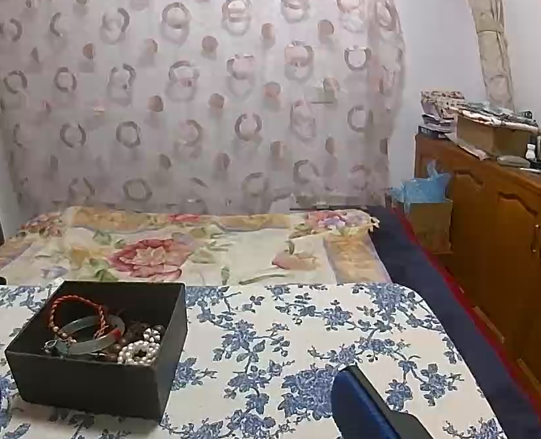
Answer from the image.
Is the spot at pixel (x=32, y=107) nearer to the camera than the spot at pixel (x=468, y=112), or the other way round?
The spot at pixel (x=468, y=112)
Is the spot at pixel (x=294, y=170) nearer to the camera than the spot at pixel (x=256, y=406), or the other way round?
The spot at pixel (x=256, y=406)
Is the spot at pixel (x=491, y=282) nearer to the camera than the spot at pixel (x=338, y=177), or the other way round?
The spot at pixel (x=491, y=282)
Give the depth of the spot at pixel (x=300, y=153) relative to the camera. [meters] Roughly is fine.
2.2 metres
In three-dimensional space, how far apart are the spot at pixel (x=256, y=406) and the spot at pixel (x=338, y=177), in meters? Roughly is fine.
2.0 metres
